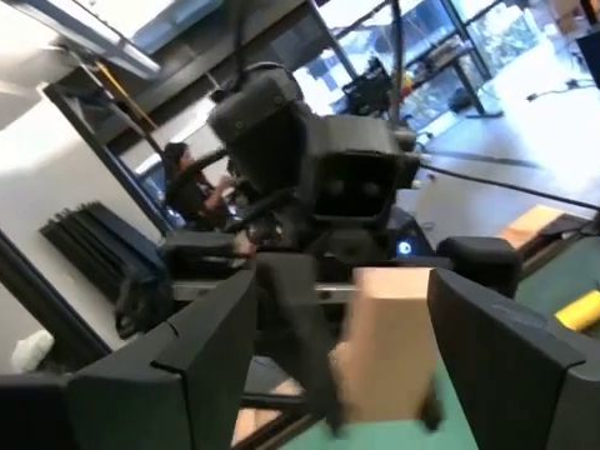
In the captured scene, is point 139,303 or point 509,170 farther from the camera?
point 509,170

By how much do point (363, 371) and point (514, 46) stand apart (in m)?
5.36

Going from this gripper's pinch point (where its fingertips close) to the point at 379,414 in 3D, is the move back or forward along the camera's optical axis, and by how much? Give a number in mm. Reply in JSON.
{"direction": "forward", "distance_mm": 33}

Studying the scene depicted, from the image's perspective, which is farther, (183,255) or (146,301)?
(146,301)

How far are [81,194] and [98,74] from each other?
4.759 ft

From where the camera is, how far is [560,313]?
50.7 cm

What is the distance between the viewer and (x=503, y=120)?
4071mm

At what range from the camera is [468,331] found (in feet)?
0.28

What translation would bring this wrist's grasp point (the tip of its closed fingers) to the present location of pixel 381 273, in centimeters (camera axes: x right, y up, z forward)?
(1.1, 0.3, 1.7)

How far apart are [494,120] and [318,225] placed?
4643 mm

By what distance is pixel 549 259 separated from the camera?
24.80 inches

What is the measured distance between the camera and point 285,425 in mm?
704

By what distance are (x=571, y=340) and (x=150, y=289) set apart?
6.437 feet

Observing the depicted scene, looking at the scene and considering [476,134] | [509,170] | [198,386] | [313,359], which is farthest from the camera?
[476,134]

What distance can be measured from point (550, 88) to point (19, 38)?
4.88m

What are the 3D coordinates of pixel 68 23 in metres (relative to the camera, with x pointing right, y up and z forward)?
(-1.710, 1.491, 3.023)

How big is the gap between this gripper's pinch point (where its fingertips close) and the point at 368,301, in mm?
14

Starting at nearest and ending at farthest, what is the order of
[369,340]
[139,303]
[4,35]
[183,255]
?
1. [369,340]
2. [183,255]
3. [139,303]
4. [4,35]

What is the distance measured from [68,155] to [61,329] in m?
3.98

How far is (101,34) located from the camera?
11.128ft

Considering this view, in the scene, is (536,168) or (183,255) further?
(536,168)

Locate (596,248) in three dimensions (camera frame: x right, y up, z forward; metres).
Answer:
(0.389, -0.030, 0.516)

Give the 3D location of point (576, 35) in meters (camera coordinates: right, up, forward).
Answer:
(2.176, 1.487, 3.081)

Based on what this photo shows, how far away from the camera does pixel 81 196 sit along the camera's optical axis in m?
3.97

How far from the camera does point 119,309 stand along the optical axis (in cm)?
159.8

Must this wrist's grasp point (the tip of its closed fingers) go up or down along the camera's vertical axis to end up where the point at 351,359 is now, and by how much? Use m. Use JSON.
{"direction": "down", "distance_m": 0.026}

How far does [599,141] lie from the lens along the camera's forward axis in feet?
8.50
